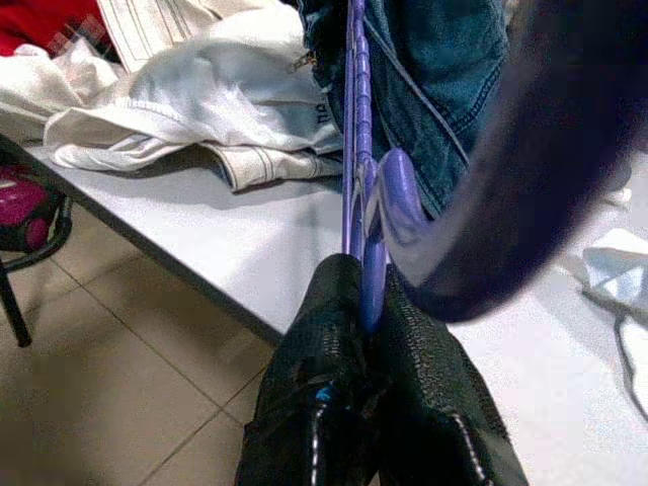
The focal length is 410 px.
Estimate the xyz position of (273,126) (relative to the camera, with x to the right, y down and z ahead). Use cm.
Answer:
(-4.3, -9.5, 33.9)

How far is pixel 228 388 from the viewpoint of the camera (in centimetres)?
91.0

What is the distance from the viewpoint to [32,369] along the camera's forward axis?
889 mm

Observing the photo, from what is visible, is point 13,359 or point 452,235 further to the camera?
point 13,359

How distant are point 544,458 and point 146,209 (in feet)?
0.931

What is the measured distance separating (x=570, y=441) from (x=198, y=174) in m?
0.306

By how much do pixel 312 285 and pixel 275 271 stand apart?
0.192 meters

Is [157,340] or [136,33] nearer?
[136,33]

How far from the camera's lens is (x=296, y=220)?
311 mm

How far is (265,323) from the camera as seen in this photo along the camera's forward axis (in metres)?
0.234

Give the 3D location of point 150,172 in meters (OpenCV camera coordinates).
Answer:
(-0.141, -0.054, 0.326)

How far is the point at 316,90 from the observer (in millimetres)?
350

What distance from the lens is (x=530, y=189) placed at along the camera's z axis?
2.23 inches

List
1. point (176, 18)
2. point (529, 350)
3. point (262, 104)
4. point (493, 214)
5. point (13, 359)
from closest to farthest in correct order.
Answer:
point (493, 214)
point (529, 350)
point (262, 104)
point (176, 18)
point (13, 359)

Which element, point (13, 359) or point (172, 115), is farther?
point (13, 359)

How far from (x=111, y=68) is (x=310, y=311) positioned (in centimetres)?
42.8

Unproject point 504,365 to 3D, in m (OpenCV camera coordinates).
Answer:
(0.104, 0.072, 0.236)

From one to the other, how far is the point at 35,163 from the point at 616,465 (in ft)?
1.380

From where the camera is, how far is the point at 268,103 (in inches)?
13.39

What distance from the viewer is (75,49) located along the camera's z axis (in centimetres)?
39.9

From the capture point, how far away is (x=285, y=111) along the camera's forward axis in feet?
1.138

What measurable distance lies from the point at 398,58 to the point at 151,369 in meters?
0.893

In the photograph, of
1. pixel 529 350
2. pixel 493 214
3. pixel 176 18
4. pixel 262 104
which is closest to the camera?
pixel 493 214
